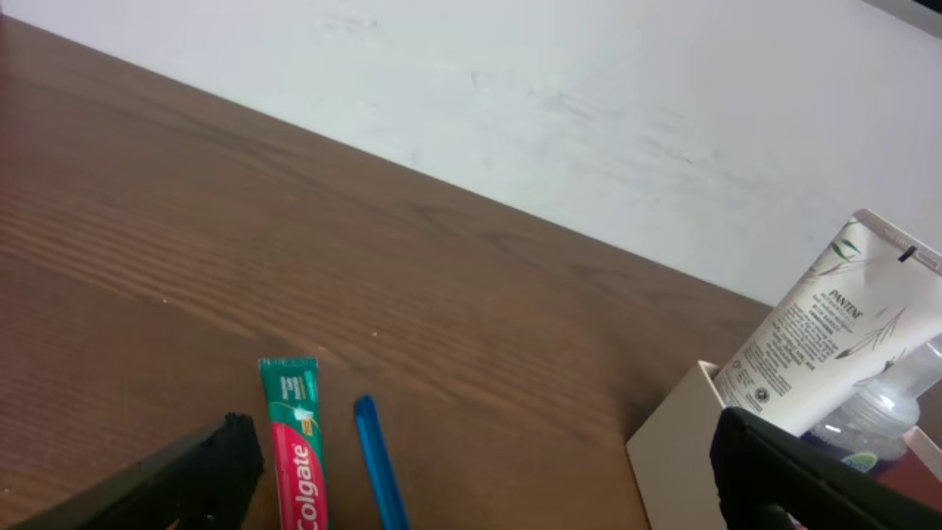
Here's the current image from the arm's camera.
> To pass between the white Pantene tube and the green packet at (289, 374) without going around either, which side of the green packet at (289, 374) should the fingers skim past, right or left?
Right
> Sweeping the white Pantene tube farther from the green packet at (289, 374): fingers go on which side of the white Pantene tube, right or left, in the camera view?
Left
